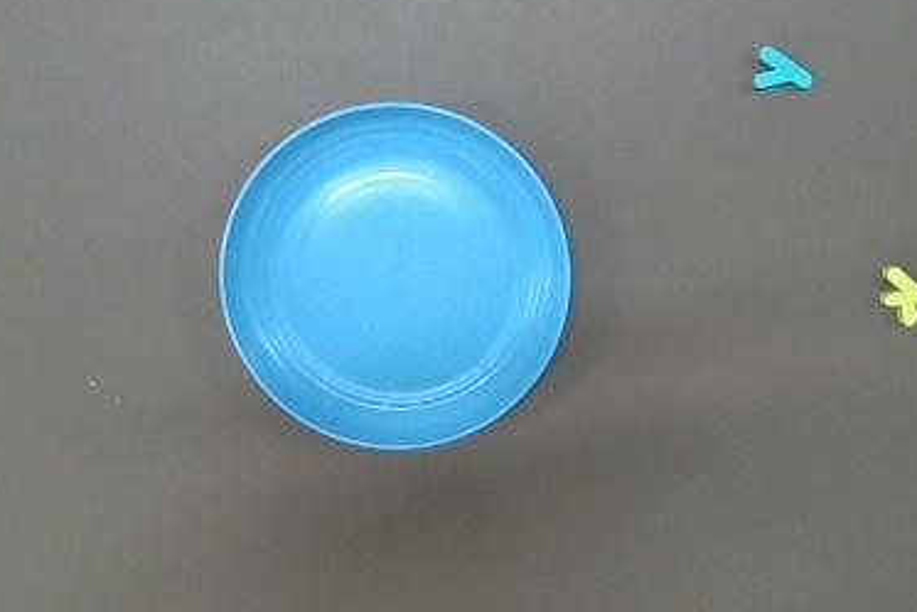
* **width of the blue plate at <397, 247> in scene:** 0.20 m
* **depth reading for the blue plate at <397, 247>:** 0.55 m
